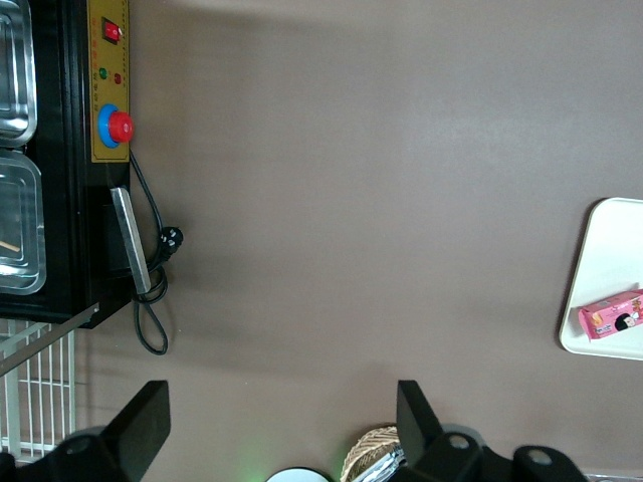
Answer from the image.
the cream tray camera range (centimetres): 62
